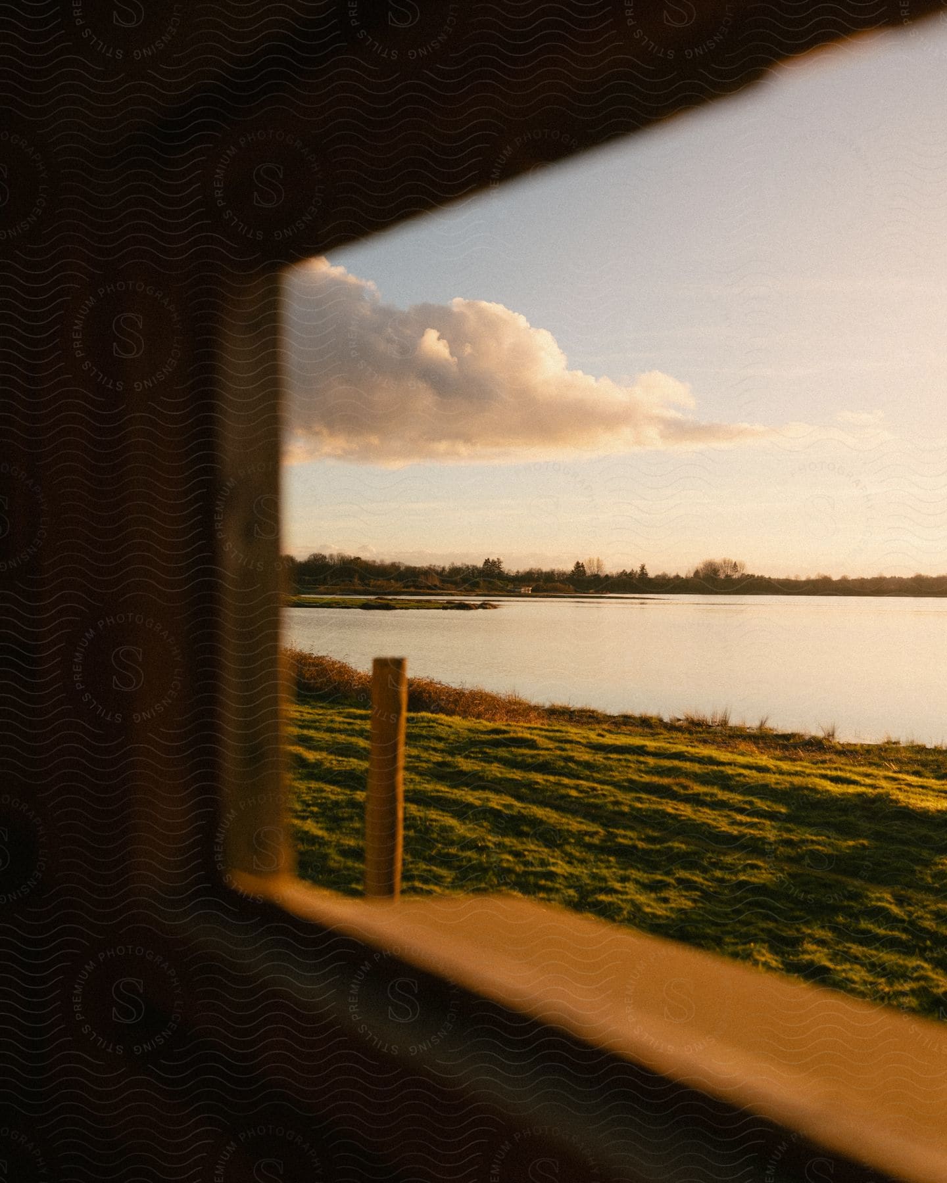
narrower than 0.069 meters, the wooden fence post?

no

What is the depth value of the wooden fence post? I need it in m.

3.55

